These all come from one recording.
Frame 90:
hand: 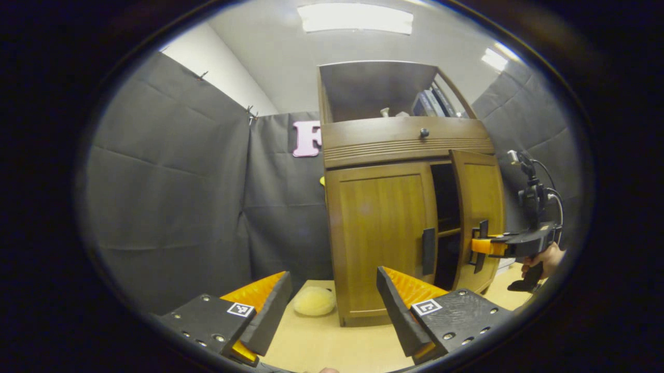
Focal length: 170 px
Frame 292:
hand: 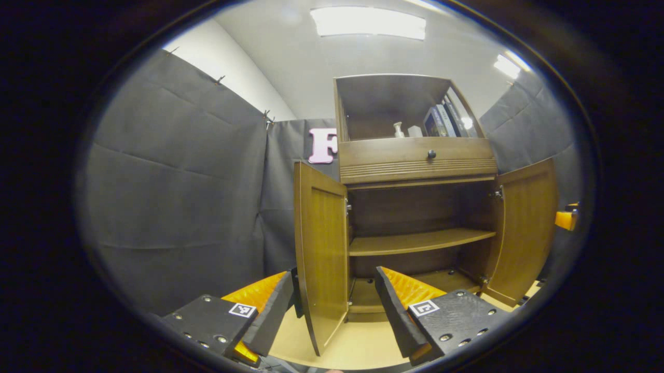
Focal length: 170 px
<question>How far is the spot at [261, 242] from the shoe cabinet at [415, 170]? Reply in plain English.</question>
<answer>Straight-line distance, the spot at [261, 242] to the shoe cabinet at [415, 170]: 41.9 in.</answer>
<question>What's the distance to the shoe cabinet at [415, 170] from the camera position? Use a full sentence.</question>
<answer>Relative to the camera, the shoe cabinet at [415, 170] sits at a depth of 18.2 in.</answer>
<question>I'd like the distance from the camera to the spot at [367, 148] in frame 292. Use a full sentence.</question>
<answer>The distance between the camera and the spot at [367, 148] in frame 292 comes out to 20.3 in.</answer>
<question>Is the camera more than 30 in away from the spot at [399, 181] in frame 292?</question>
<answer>no</answer>
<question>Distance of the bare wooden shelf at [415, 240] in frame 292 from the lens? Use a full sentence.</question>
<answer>The camera is separated from the bare wooden shelf at [415, 240] in frame 292 by 21.3 in.</answer>
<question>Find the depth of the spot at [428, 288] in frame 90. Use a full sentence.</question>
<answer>The z-distance from the camera to the spot at [428, 288] in frame 90 is 3.0 in.</answer>
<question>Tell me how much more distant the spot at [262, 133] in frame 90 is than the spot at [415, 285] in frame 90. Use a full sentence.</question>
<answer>Taking the spot at [415, 285] in frame 90 as the reference, the spot at [262, 133] in frame 90 is farther away by 37.0 in.</answer>
